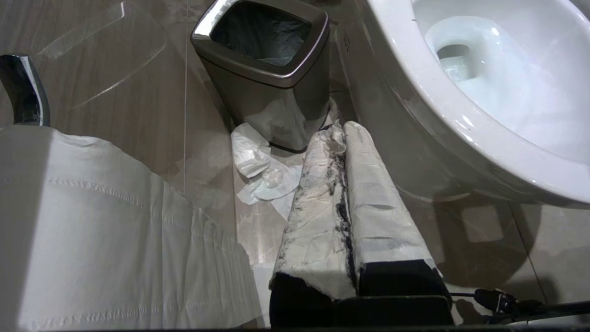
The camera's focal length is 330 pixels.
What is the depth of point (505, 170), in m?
0.344
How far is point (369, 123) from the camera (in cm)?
76.0
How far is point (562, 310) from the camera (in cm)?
43.0
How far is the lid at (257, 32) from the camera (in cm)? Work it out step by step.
Real size ~ 23.3 cm
Endpoints: (206, 10), (316, 58)
Apparent size = sqrt((316 - 206)**2 + (58 - 10)**2) = 120 px
Distance = focal length * real size / apparent size = 330 * 23.3 / 120 = 64.1 cm
